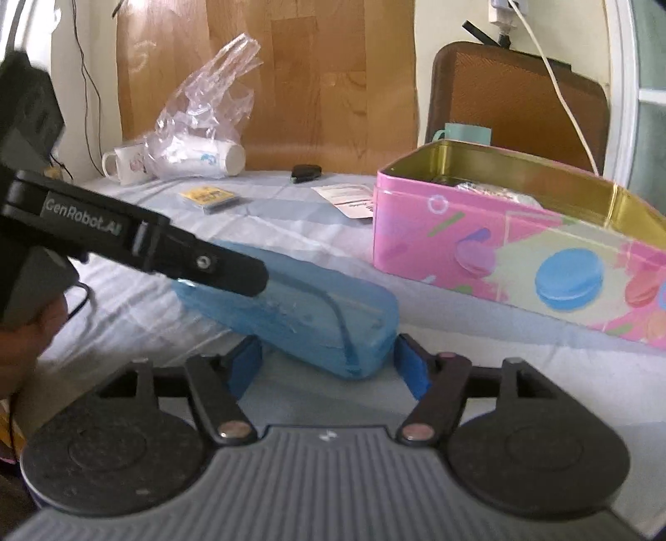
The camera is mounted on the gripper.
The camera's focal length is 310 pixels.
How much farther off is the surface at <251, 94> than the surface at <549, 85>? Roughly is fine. 0.18 meters
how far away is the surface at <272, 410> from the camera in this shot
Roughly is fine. 0.13 meters
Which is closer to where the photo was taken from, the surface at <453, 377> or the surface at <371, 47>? the surface at <453, 377>
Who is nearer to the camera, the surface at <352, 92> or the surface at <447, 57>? the surface at <447, 57>
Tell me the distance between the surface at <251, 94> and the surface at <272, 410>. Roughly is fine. 0.59 meters
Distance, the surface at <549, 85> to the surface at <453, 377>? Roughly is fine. 0.57 meters
